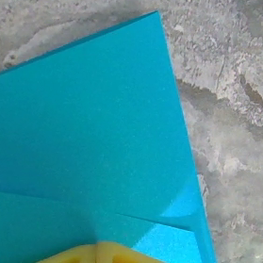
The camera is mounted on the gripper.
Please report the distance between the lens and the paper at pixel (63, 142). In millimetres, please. 84
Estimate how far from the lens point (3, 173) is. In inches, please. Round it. 3
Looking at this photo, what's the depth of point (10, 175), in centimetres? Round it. 8
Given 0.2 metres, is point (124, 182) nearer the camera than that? yes
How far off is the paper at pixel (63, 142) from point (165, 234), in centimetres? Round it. 4
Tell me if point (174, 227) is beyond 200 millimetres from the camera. no
